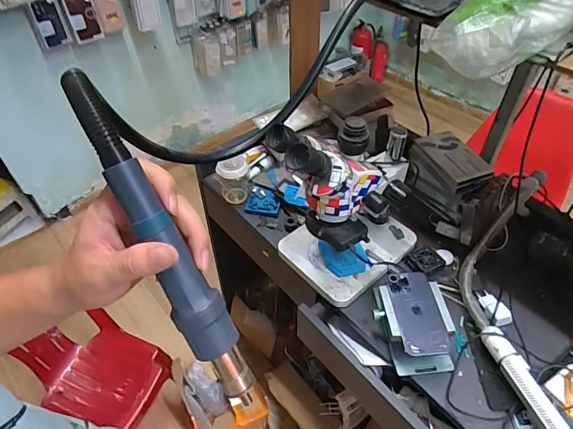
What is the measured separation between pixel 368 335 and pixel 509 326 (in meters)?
0.255

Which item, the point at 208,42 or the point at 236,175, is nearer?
the point at 236,175

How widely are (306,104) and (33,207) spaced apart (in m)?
1.576

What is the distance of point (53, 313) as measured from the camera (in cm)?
34.6

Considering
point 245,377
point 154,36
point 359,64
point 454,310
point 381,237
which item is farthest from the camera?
point 359,64

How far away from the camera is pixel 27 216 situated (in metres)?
1.955

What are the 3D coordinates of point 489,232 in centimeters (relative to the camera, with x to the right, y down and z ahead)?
(41.6, 3.6, 82.6)

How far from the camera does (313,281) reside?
79.6 centimetres

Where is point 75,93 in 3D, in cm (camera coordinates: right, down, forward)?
(-15.2, -8.8, 29.0)

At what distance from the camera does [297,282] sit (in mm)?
946

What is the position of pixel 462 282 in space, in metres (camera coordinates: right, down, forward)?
(0.339, 0.131, 0.775)

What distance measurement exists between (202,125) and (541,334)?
6.203ft

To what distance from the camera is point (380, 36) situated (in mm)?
2232

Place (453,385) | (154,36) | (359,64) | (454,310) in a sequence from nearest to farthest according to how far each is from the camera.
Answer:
(453,385) → (454,310) → (154,36) → (359,64)

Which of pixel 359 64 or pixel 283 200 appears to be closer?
pixel 283 200

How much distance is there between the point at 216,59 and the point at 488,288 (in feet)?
5.770

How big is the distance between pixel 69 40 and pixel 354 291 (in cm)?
153.2

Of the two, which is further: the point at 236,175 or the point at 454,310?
the point at 236,175

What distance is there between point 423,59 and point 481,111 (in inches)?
16.90

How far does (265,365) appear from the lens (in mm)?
1348

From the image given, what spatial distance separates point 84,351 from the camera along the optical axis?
121.5cm

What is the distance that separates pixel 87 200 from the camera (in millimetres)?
1995

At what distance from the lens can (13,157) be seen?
1733mm
